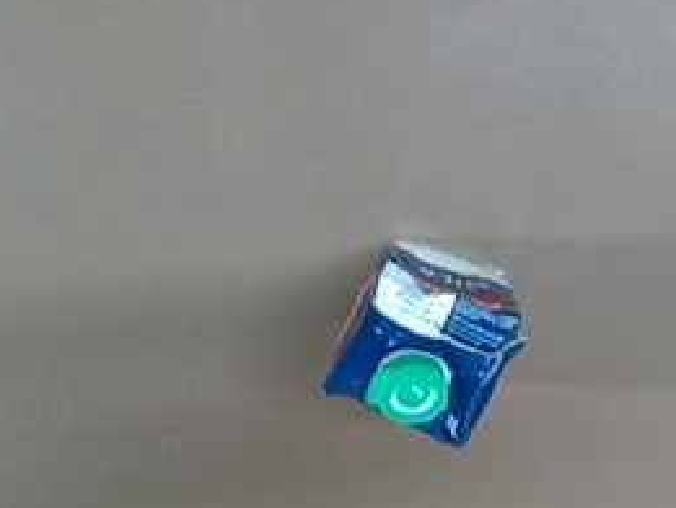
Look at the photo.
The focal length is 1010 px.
**From the camera, how far is the point at [488, 309]? A rough figure will do. Spell it out.**
Forty-four centimetres.

**What depth would a depth sensor at the camera report for the point at [255, 268]? A rough figure will do. Spell it out.**
Sixty-five centimetres.

**How far back from the lens is the point at [262, 439]? A rough figure will do. Spell it out.**
Sixty-seven centimetres.

